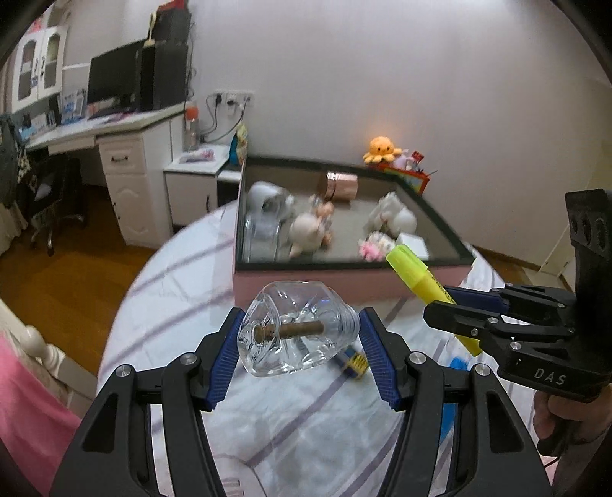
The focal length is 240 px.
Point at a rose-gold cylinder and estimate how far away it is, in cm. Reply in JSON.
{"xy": [334, 187], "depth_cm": 35.3}
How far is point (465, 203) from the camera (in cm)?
143.9
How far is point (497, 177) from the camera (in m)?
1.257
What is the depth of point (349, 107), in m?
1.122
